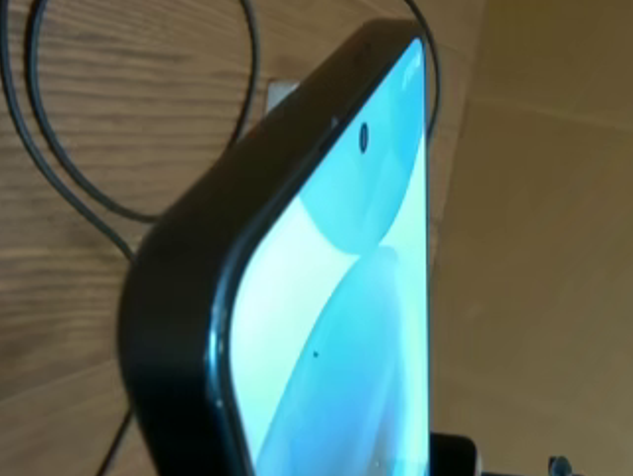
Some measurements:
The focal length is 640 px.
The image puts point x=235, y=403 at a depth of 4.9 centimetres.
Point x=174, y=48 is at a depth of 43.6 centimetres.
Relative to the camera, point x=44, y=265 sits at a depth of 39.4 centimetres.
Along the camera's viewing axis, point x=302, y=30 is 53.9 centimetres out.
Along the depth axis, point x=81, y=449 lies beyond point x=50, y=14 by 8.1 centimetres.
